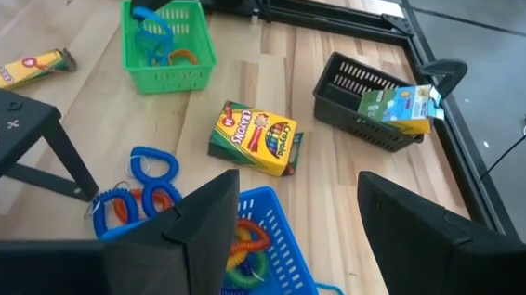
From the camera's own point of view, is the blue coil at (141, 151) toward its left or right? left
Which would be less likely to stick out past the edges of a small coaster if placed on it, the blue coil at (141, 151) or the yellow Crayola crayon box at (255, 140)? the blue coil
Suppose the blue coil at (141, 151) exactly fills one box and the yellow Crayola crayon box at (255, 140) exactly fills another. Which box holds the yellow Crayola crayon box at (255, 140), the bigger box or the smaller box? the bigger box
